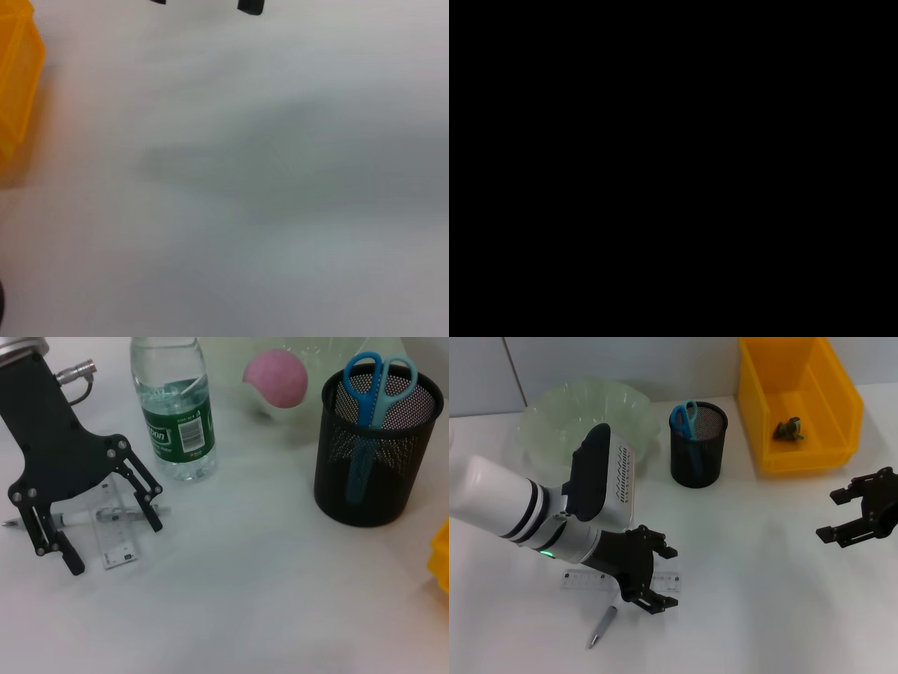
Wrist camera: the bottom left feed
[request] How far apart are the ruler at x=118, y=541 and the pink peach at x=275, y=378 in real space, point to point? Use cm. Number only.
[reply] 21.7
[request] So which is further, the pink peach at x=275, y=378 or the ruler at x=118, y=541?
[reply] pink peach
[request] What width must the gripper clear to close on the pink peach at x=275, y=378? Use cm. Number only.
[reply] 6.4
